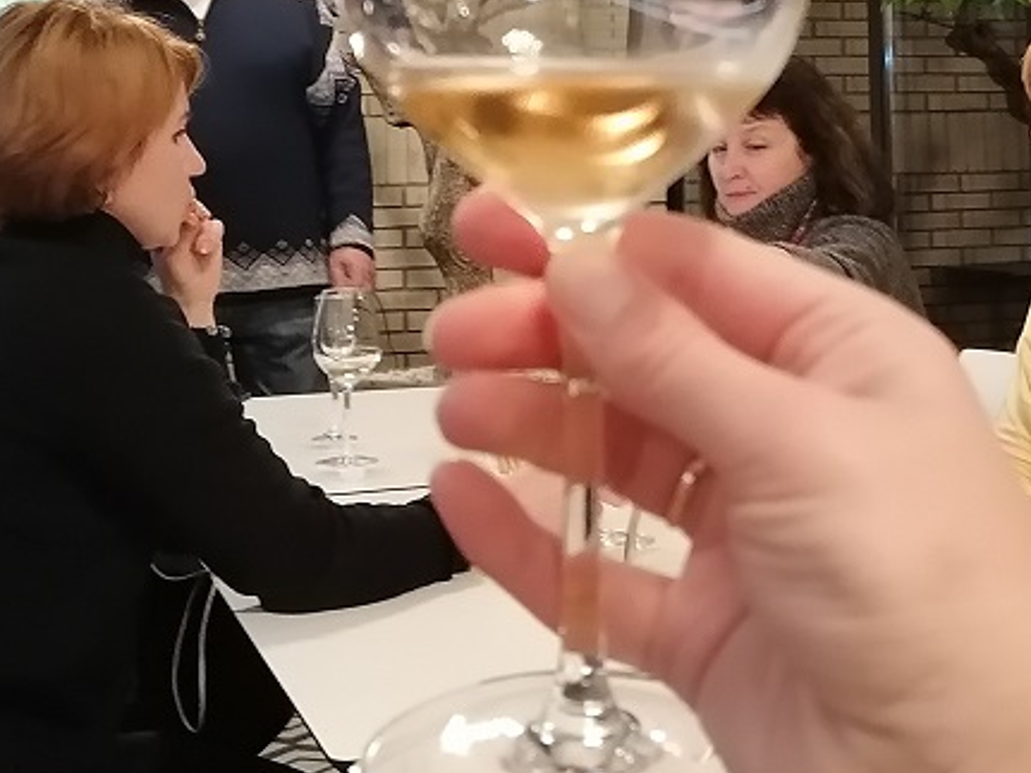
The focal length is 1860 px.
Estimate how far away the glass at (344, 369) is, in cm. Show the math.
Endpoints: (346, 288), (346, 473)
Actual size ≈ 23.2 cm
Size in the image = 473 − 288 = 185 px
Distance = focal length × actual size ÷ size in the image = 1860 × 23.2 ÷ 185 = 233.3 cm
